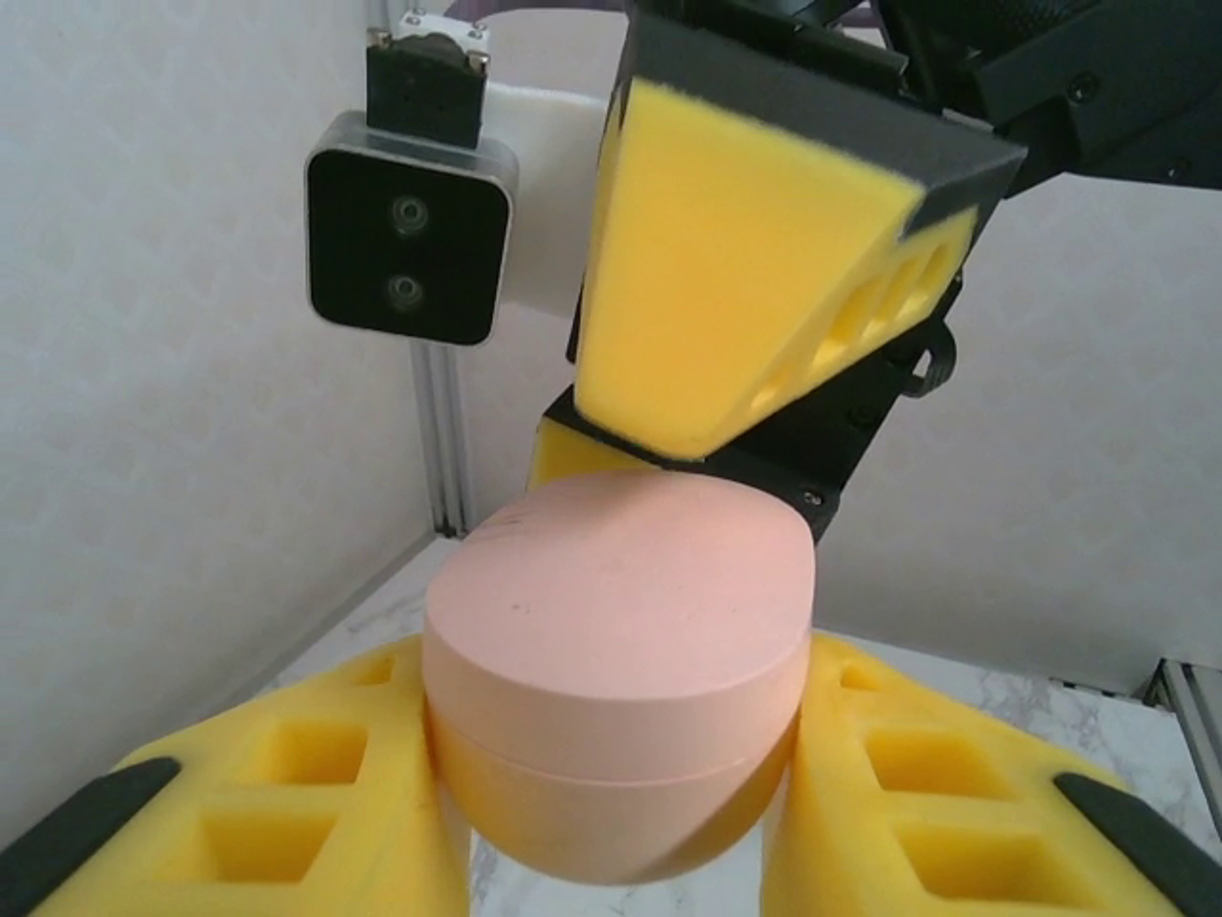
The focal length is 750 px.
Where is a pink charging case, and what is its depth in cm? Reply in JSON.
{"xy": [617, 629], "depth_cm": 6.5}
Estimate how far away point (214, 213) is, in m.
0.54
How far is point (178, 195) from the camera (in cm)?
51.1
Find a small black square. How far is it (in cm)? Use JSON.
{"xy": [405, 234], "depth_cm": 15.2}
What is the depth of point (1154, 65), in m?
0.16
